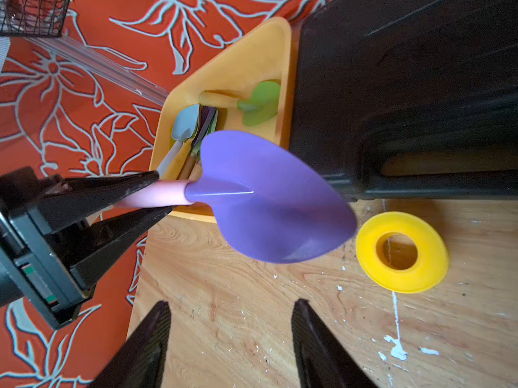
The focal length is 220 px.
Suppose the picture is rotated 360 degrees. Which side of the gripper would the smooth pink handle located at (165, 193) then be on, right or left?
left
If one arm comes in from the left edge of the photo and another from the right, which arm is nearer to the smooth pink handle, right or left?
left
